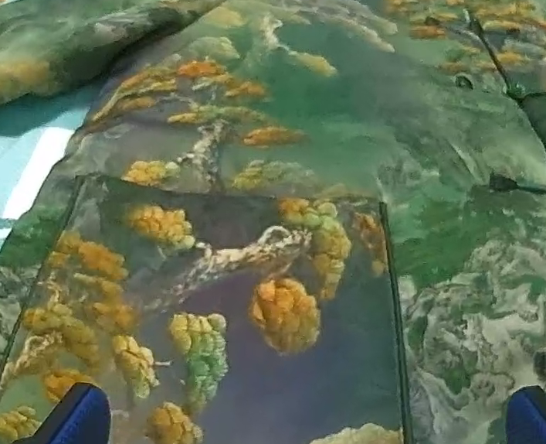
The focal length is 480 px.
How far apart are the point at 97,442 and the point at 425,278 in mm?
130

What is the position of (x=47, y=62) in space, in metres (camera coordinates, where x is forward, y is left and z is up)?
(0.276, 0.148, 0.105)

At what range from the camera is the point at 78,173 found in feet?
0.693

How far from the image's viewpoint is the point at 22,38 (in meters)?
0.294

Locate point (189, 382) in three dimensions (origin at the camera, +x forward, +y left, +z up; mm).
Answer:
(149, 28, -52)

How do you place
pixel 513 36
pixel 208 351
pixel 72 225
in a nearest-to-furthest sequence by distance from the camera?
pixel 208 351
pixel 72 225
pixel 513 36

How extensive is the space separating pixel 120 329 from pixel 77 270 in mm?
31

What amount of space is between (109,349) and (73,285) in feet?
0.099

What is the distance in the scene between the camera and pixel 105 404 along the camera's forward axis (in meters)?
0.104

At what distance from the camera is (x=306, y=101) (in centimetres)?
25.8

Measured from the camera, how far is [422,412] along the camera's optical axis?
0.456 ft

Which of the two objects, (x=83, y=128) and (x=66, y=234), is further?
(x=83, y=128)

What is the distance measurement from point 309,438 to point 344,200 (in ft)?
0.341

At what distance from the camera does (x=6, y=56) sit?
10.95 inches

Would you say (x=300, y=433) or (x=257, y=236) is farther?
(x=257, y=236)

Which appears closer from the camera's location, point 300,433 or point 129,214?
point 300,433

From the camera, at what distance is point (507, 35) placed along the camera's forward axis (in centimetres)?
33.6

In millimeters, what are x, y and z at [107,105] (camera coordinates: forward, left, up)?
(267, 98, 70)

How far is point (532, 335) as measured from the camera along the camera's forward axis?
0.154 meters

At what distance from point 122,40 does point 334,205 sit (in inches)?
7.44

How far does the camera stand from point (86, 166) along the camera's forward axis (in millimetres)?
214

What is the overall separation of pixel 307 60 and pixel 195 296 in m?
0.179

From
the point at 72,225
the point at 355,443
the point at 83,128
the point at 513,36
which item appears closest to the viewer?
the point at 355,443
